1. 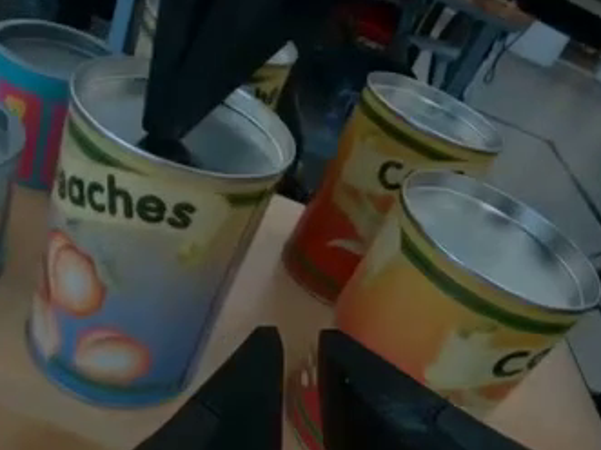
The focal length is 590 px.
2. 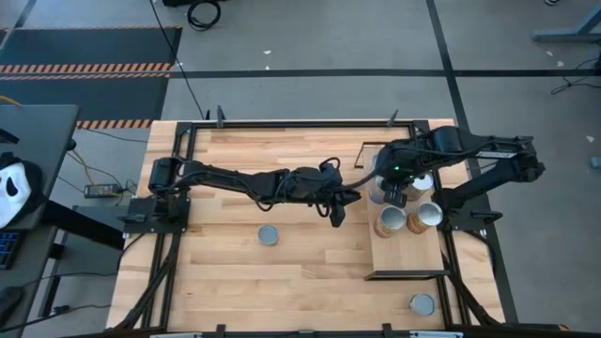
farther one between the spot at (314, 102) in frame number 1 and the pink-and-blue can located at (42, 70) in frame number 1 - the spot at (314, 102) in frame number 1
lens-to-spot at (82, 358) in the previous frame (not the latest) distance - 0.181 m
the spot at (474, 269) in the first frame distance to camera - 0.171 m
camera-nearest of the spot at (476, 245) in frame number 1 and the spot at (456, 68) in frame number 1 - the spot at (476, 245) in frame number 1
